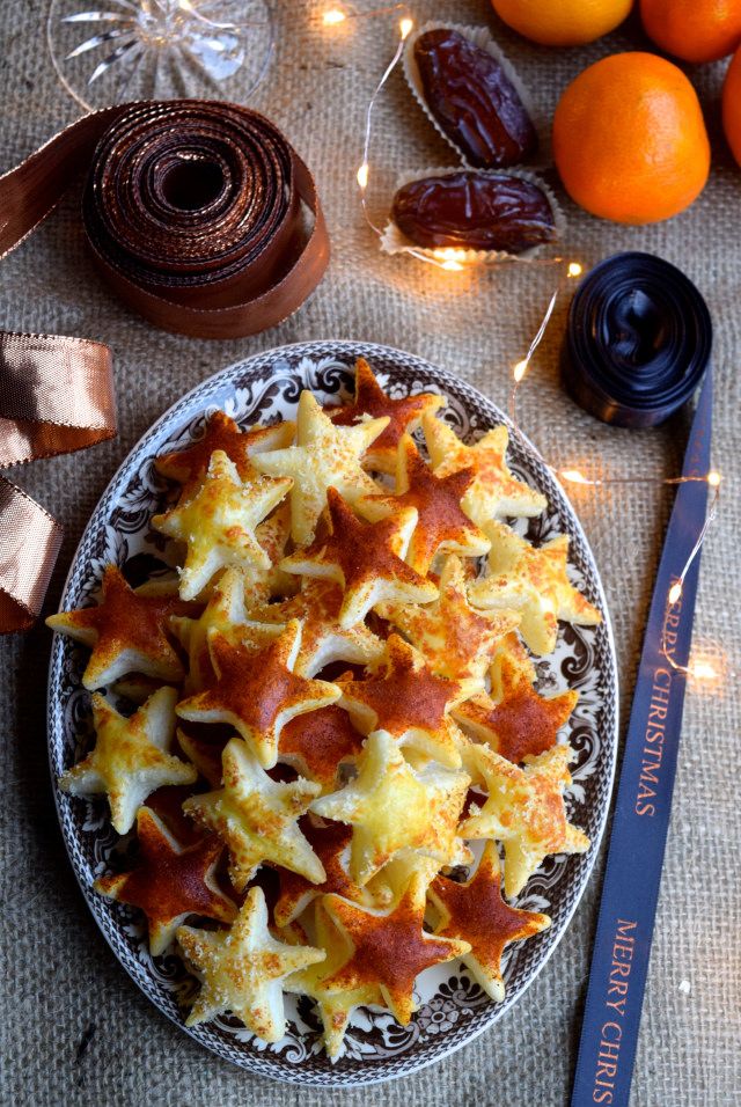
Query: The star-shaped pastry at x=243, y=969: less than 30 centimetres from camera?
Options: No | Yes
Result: No
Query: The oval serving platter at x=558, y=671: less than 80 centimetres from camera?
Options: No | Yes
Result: Yes
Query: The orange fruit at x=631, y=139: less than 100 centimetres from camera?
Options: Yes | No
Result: Yes
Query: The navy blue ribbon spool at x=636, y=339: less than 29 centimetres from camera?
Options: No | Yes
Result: No
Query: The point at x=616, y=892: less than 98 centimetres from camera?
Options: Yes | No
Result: Yes
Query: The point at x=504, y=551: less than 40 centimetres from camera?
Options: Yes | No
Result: No
